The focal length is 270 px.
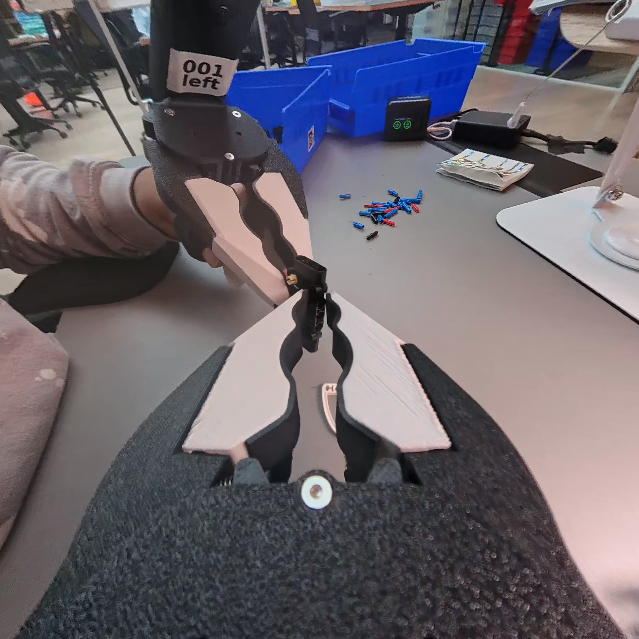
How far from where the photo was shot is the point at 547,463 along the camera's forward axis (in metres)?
0.16

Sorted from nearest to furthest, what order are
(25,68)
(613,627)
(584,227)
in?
1. (613,627)
2. (584,227)
3. (25,68)

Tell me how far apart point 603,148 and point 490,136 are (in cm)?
15.7

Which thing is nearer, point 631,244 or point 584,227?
point 631,244

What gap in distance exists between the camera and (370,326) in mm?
105

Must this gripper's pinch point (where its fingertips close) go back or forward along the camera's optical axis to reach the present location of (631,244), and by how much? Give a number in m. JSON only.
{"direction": "forward", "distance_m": 0.104}

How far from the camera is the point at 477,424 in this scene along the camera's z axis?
6.9 centimetres

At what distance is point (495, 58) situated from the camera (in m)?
3.73

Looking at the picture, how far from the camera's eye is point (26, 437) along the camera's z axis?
18.2cm

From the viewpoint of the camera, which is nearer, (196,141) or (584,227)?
(196,141)

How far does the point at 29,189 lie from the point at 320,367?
331 mm

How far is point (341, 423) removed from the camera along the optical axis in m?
0.07

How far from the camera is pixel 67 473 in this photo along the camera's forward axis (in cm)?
18.3

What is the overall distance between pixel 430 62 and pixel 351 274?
0.49 meters

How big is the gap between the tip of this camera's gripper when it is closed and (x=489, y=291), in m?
0.19

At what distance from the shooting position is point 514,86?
311.5 cm

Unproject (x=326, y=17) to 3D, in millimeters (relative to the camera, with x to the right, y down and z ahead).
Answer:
(75, -3149, 2798)

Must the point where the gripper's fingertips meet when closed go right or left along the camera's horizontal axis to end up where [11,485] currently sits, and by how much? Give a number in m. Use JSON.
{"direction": "left", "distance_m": 0.189}

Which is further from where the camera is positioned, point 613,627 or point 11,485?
point 11,485

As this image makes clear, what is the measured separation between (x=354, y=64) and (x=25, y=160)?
0.65m

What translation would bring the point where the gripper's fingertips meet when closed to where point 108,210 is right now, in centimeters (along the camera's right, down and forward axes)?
(-20.3, -9.0, 10.5)

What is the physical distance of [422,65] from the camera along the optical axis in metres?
0.48

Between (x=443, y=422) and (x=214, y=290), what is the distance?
0.883 feet

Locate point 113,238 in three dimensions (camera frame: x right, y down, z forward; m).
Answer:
(-0.216, -0.085, 0.282)

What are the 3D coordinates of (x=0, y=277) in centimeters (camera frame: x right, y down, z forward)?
(-39.8, -5.2, 33.4)

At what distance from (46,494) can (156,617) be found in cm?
22.0

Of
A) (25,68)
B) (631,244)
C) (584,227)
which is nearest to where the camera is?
(631,244)
